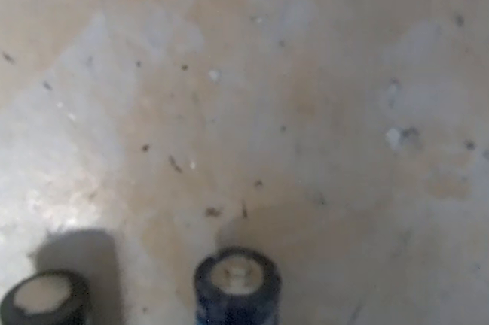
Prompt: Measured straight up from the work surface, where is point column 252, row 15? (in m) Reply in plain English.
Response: It's 0.000m up.

